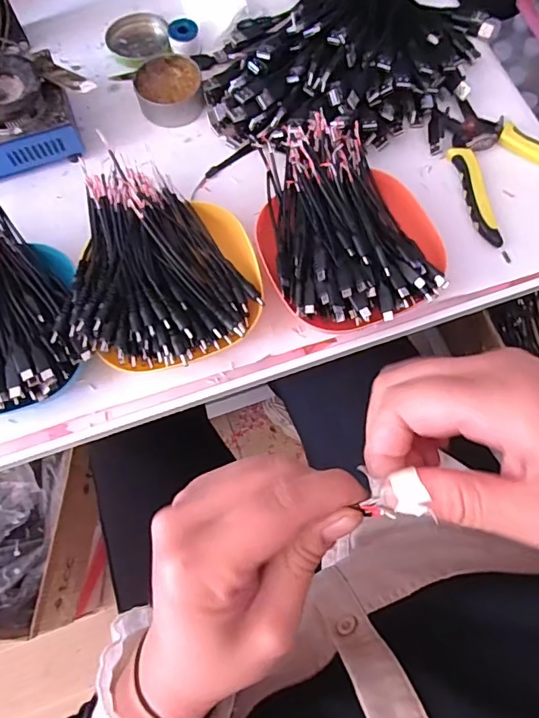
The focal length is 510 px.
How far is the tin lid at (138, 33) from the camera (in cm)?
53.1
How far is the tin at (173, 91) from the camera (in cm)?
49.1
